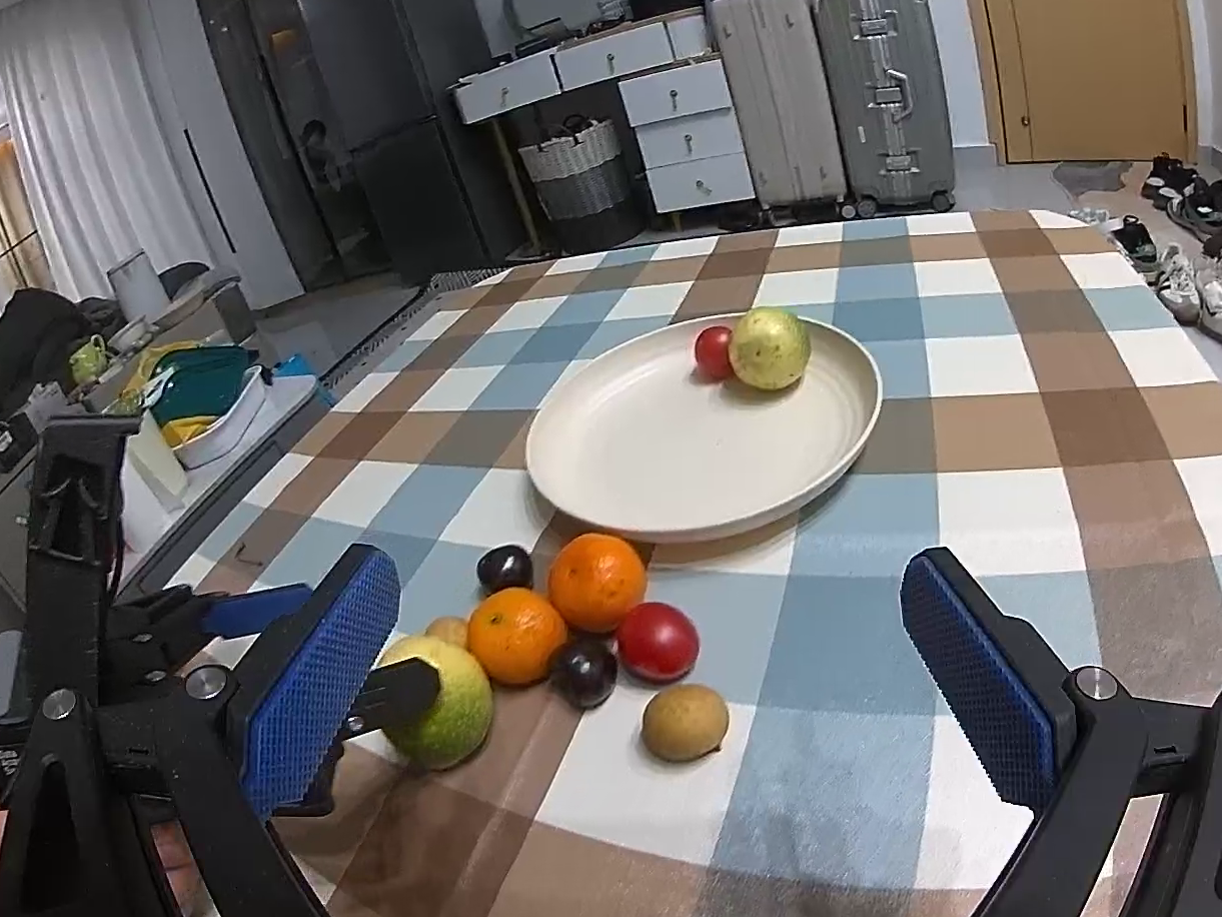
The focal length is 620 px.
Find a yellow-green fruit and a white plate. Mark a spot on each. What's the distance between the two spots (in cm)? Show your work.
Yellow-green fruit: at (769, 351), depth ≈ 33.3 cm
White plate: at (635, 446), depth ≈ 35.1 cm
Offset in the image plane ≈ 9.1 cm
Depth offset = 35.1 − 33.3 = 1.8 cm
Total distance = √(offset in the image plane² + depth offset²) = √(9.1² + 1.8²) = 9.3 cm
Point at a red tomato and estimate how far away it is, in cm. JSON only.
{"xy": [658, 641], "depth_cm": 21.1}
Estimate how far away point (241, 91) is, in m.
2.287
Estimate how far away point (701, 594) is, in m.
0.254
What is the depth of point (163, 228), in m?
2.648
